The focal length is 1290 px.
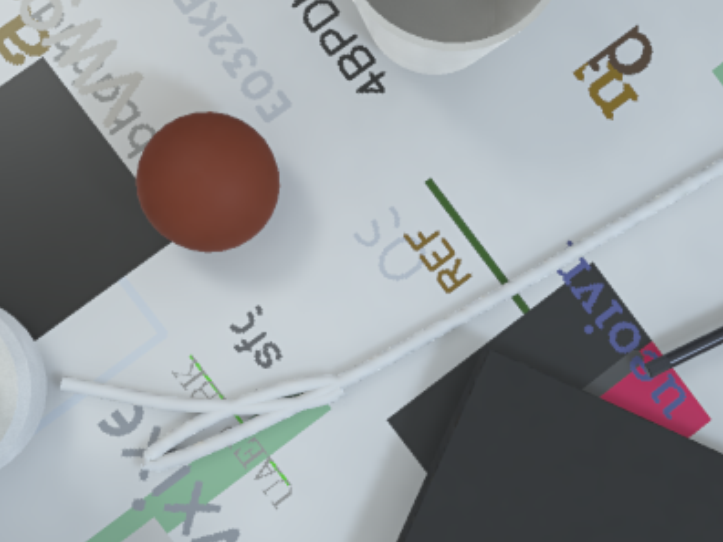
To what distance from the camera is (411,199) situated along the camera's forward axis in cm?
56.0

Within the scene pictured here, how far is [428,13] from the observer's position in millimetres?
562

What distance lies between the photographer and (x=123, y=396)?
1.791ft

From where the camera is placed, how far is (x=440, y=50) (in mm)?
467

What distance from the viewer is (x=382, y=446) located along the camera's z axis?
552mm

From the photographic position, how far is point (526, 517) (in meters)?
0.53
